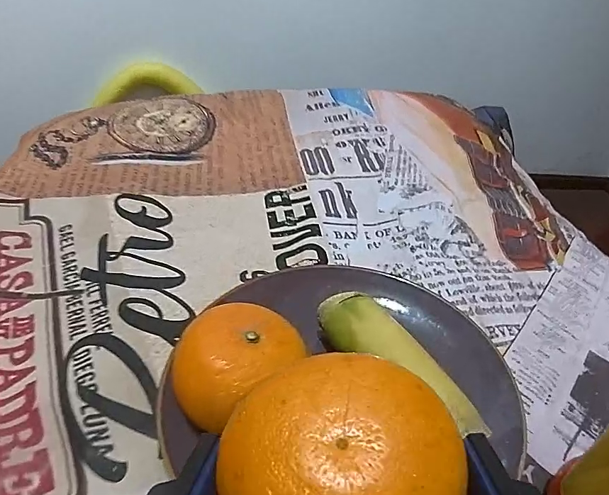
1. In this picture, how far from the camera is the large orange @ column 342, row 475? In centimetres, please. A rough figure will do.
About 8 centimetres.
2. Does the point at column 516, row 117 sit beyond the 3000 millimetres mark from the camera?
No.
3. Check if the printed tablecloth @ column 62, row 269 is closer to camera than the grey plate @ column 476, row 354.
No.
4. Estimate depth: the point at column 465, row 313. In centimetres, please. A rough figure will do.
About 28 centimetres.
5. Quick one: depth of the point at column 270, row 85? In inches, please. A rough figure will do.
About 50 inches.
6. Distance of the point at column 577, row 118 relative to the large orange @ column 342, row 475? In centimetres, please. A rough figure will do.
About 203 centimetres.
